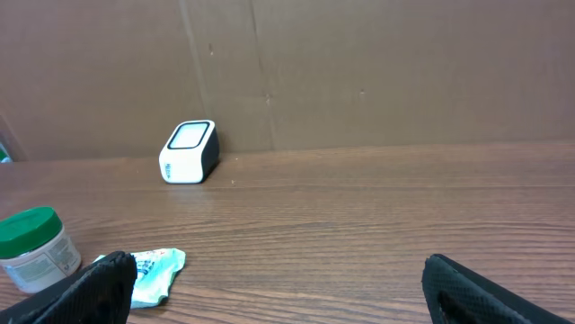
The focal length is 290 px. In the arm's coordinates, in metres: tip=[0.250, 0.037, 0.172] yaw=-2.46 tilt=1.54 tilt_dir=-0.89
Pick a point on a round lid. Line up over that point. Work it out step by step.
Round lid: at (29, 229)
Spot straight below the gripper: below the picture
Error right in the picture ≈ -0.308 m
Error up in the picture ≈ 0.190 m
Picture right, in the arm's axes = (cos(yaw), sin(yaw)) = (cos(-2.46), sin(-2.46)) = (-0.777, -0.630)
Picture up, in the arm's axes = (-sin(yaw), cos(yaw)) = (0.630, -0.777)
Move = error right × picture right + error up × picture up = -0.308 × (-0.777, -0.630) + 0.190 × (0.630, -0.777) = (0.359, 0.046) m
Goal = tip + move = (0.250, 0.037) + (0.359, 0.046) = (0.609, 0.083) m
Distance to move = √(0.359² + 0.046²) = 0.362 m
Already lined up (within 0.02 m)? 0.362 ≥ 0.02, so no
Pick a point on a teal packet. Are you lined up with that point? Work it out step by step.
Teal packet: at (160, 262)
Spot straight below the gripper: below the picture
Error right in the picture ≈ -0.168 m
Error up in the picture ≈ 0.182 m
Picture right, in the arm's axes = (cos(yaw), sin(yaw)) = (cos(-2.46), sin(-2.46)) = (-0.777, -0.630)
Picture up, in the arm's axes = (-sin(yaw), cos(yaw)) = (0.630, -0.777)
Move = error right × picture right + error up × picture up = -0.168 × (-0.777, -0.630) + 0.182 × (0.630, -0.777) = (0.245, -0.036) m
Goal = tip + move = (0.250, 0.037) + (0.245, -0.036) = (0.495, 0.001) m
Distance to move = √(0.245² + (-0.036)²) = 0.248 m
Lined up (within 0.02 m)? 0.248 ≥ 0.02, so no
